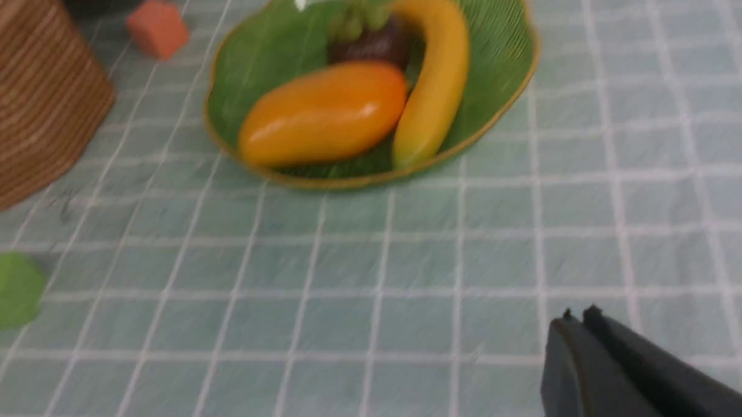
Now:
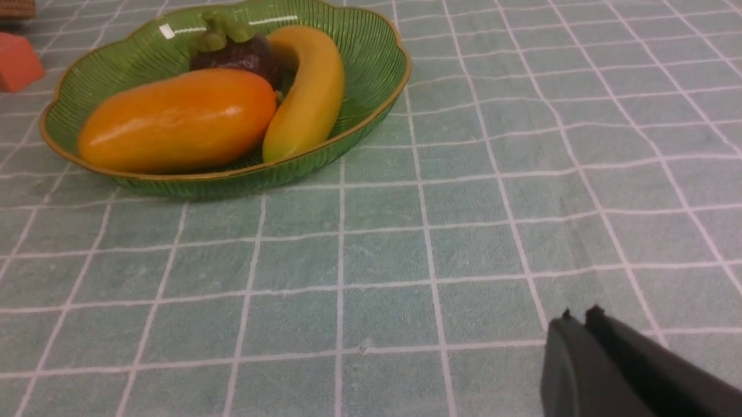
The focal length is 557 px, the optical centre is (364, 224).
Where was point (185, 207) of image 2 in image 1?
[324, 199]
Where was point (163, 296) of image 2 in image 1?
[309, 290]
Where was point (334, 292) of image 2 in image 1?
[452, 297]
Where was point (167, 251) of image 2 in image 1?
[310, 245]
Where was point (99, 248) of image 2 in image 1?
[255, 238]
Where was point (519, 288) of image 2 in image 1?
[621, 305]
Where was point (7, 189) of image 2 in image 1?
[174, 173]
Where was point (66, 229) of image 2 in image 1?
[227, 217]
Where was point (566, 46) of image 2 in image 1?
[709, 4]
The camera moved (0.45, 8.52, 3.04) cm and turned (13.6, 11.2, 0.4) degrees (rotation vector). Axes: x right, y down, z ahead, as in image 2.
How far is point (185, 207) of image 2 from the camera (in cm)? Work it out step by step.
Match in image 1: (324, 199)
Lens distortion: small
Without the rotation = (324, 199) rotated by (-13.6, -11.2, -0.4) degrees = (210, 335)
Disparity in y = 335 - 207 = 128 px
Pixels from centre = 335 - 224 = 111 px
Depth = (focal length · move down - pixels from centre · move ahead) / disparity = (557 · 8.52 - 111 · 3.04) / 128 = (4745.64 - 337.44) / 128 = 4408.2 / 128 = 34.4 cm
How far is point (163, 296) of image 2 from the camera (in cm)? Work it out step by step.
Match in image 1: (309, 290)
Lens distortion: small
Without the rotation = (309, 290) rotated by (-13.6, -11.2, -0.4) degrees = (189, 438)
Disparity in y = 438 - 296 = 142 px
Pixels from centre = 438 - 224 = 214 px
Depth = (focal length · move down - pixels from centre · move ahead) / disparity = (557 · 8.52 - 214 · 3.04) / 142 = (4745.64 - 650.56) / 142 = 4095.08 / 142 = 28.8 cm
